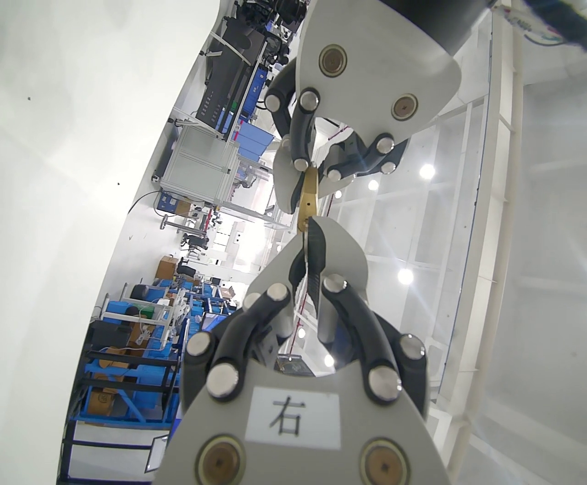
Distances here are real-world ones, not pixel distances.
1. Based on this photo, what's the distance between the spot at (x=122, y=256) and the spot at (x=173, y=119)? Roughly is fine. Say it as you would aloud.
One hundred sixty-five centimetres
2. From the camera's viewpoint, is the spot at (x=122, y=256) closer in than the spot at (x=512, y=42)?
Yes
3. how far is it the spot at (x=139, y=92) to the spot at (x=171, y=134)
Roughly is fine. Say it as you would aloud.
Two hundred eighty-three centimetres
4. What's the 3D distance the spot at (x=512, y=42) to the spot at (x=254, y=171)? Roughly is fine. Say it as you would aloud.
Four hundred five centimetres
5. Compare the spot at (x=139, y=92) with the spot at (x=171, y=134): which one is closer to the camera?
The spot at (x=139, y=92)
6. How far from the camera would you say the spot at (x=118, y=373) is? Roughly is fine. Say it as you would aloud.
Two hundred eleven centimetres
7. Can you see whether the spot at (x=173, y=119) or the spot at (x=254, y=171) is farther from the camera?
The spot at (x=254, y=171)
